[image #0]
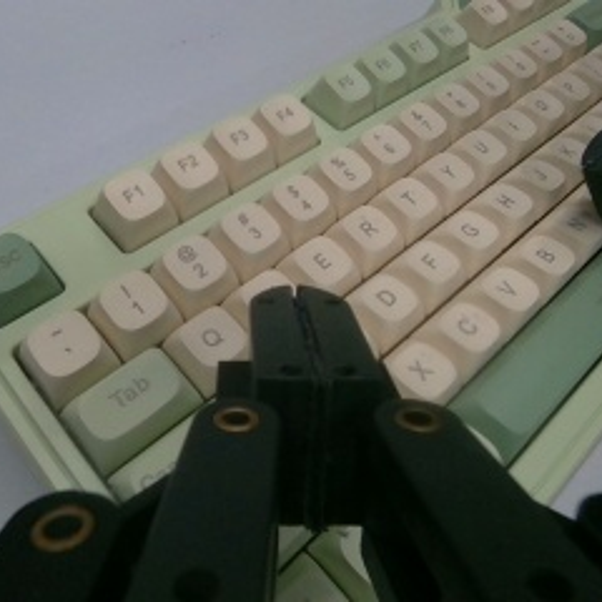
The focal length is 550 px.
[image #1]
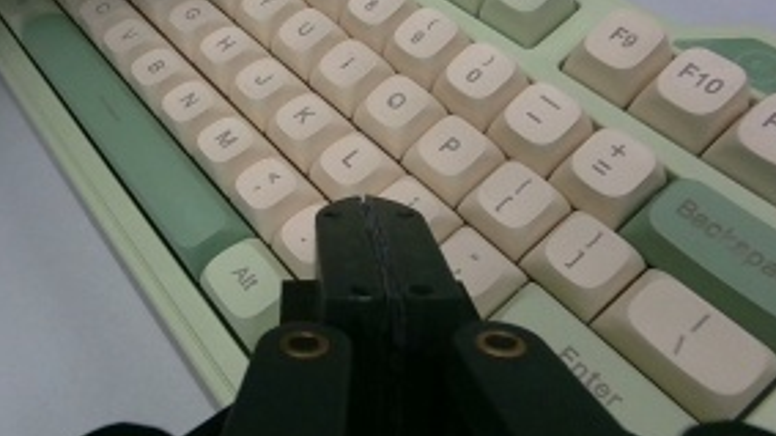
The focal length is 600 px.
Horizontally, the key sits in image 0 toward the left.
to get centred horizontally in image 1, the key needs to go left.
